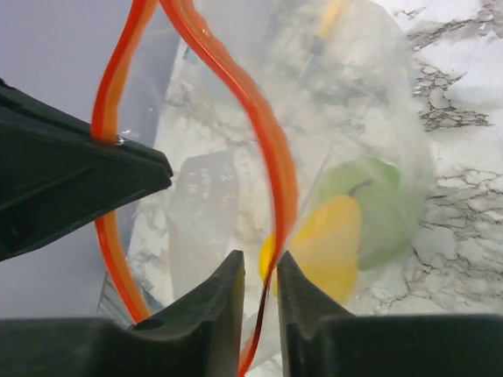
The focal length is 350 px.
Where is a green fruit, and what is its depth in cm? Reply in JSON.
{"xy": [389, 209], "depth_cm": 35.7}
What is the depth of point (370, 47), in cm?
39.3
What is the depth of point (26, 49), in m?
0.527
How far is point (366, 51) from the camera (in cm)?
39.5
